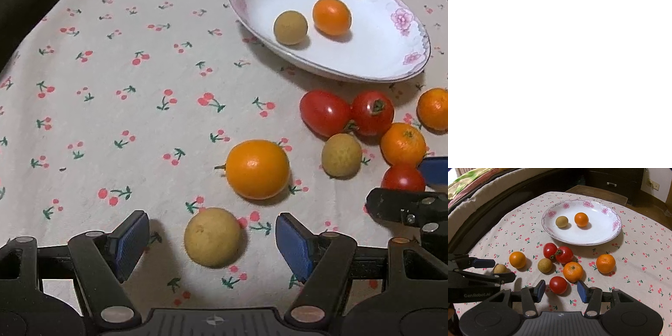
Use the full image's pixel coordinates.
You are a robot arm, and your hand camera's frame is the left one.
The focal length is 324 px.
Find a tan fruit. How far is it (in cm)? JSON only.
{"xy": [212, 236], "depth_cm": 14.7}
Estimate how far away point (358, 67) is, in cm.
24.2
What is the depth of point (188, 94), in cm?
22.2
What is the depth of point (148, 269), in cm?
15.7
